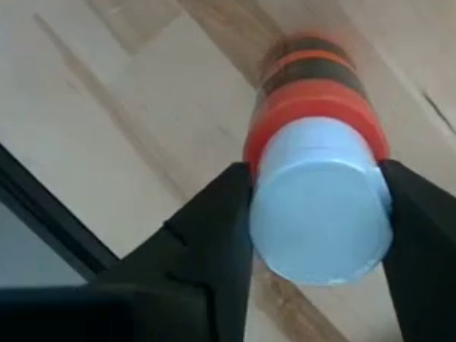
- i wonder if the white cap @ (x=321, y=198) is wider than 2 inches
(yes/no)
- No
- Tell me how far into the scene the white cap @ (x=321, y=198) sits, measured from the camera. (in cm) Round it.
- The white cap @ (x=321, y=198) lies at roughly 9 centimetres from the camera.
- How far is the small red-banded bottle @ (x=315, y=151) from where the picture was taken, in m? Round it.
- From where the picture was taken, the small red-banded bottle @ (x=315, y=151) is about 0.09 metres away.
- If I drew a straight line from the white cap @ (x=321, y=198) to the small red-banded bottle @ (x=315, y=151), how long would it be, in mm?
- The distance of the white cap @ (x=321, y=198) from the small red-banded bottle @ (x=315, y=151) is about 8 millimetres.
